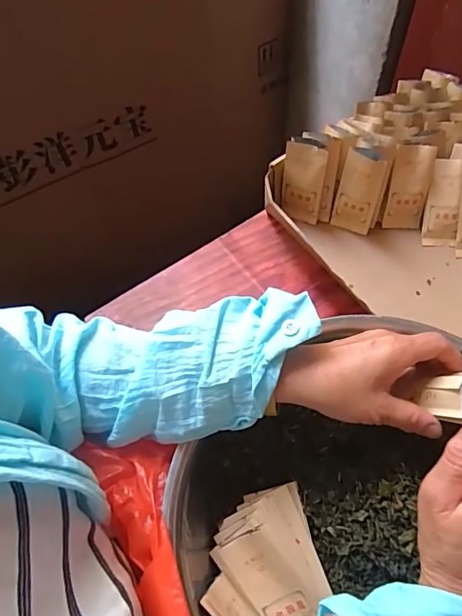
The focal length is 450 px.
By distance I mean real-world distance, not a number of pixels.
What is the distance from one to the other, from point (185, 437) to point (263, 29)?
0.83 m

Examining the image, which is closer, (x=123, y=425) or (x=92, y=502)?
(x=92, y=502)

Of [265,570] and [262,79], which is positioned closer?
[265,570]

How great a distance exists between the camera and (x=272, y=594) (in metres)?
0.36

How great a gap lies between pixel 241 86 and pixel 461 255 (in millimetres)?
639

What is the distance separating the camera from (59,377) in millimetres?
366

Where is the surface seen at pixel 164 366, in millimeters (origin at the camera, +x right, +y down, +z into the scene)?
(-48, 45, 352)

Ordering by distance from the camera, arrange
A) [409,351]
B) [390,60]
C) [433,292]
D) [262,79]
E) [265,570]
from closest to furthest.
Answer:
[409,351], [265,570], [433,292], [390,60], [262,79]

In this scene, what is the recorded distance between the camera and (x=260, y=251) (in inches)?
22.94

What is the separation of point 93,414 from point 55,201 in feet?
2.55

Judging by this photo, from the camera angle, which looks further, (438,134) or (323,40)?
(323,40)

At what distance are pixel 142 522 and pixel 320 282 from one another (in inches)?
13.02

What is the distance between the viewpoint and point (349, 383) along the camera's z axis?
12.62 inches

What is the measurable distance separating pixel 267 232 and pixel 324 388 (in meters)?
0.32

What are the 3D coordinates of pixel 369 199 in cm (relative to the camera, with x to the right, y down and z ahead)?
(17.3, -13.3, 54.1)

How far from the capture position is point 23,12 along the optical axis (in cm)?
79.7

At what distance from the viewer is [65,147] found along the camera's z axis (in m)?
0.82

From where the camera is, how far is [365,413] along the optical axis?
1.057 feet

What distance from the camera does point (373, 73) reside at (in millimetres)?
786

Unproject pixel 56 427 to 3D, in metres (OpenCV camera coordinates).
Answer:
(-0.128, 0.091, 0.358)

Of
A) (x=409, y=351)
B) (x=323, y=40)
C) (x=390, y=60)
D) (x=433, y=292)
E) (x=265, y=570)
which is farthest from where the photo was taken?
(x=323, y=40)

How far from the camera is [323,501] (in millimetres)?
388
